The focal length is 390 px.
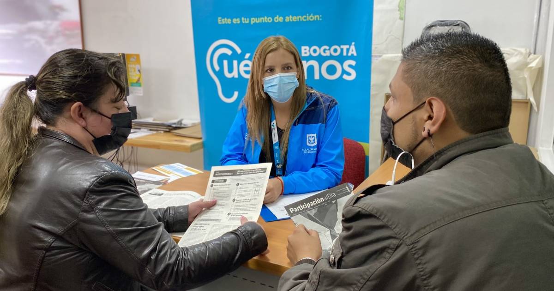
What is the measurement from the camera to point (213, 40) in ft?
9.11

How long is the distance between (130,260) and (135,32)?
10.3 ft

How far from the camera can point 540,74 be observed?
7.46 ft

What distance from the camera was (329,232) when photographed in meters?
1.32

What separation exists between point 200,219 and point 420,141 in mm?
853

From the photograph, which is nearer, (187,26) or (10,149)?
(10,149)

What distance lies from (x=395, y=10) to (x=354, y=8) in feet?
1.43

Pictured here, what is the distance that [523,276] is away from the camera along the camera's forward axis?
0.68 meters

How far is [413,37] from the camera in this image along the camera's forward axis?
2668mm

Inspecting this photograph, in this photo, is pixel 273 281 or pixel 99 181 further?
pixel 273 281

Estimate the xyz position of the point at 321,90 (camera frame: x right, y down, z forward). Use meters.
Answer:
(0.29, -0.36, 2.58)

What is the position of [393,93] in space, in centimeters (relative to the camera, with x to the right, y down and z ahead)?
(30, -13, 102)

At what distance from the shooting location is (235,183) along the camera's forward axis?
1.58 meters

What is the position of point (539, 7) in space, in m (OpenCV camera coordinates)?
(1.57, -0.83, 2.34)

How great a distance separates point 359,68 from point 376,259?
6.09 ft

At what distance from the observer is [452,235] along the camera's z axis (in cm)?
68

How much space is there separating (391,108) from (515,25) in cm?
192

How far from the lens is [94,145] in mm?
1287

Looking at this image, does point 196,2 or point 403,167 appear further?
point 196,2

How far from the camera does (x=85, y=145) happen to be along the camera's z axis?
1216 millimetres

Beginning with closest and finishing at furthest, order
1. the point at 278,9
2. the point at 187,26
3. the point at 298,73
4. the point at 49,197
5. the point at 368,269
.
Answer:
the point at 368,269
the point at 49,197
the point at 298,73
the point at 278,9
the point at 187,26

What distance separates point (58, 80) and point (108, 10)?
3.04m

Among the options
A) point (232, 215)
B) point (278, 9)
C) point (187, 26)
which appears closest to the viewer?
point (232, 215)
